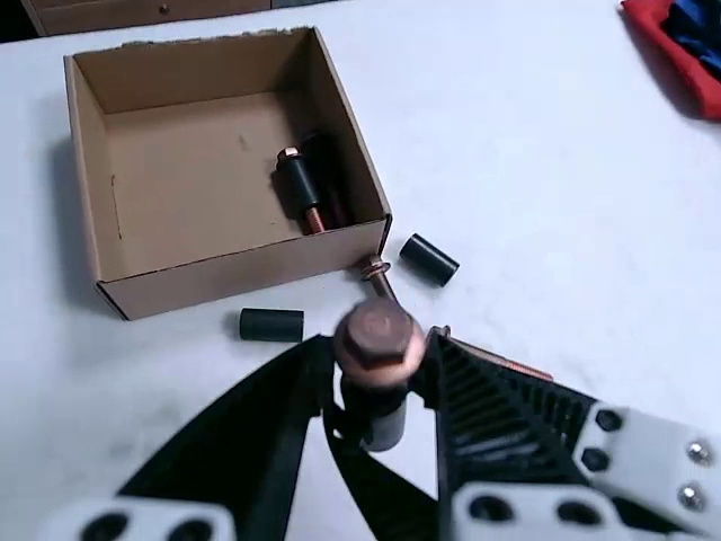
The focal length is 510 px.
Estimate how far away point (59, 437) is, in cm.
25.5
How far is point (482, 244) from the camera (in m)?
0.334
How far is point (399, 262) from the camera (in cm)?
32.1
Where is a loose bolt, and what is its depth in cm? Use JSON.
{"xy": [375, 271], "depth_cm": 30.2}
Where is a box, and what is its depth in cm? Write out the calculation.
Location: (225, 282)
Opposite edges: (81, 192), (358, 130)
Apparent span = √((358 − 81)² + (192 − 130)²) = 284 px
Real span ≈ 15.2 cm
Distance from the camera = focal length × real span / apparent span = 510 × 15.2 / 284 = 27.3 cm
